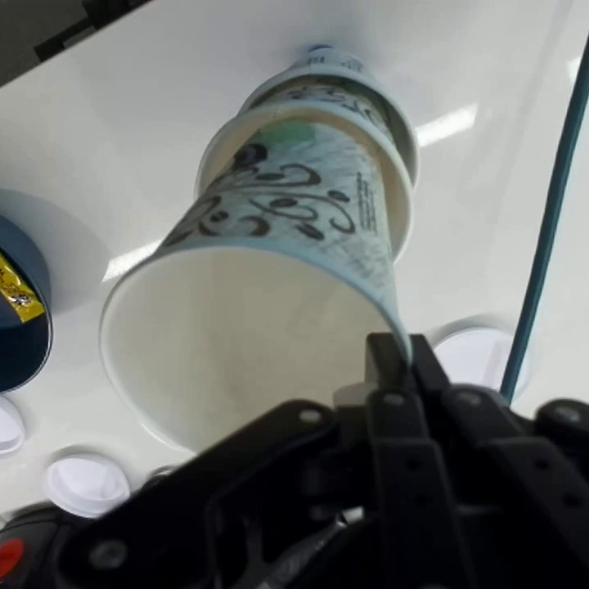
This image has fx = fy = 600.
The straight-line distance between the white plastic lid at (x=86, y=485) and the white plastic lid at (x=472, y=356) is 42.2 cm.
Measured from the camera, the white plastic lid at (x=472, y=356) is 52.1 cm away.
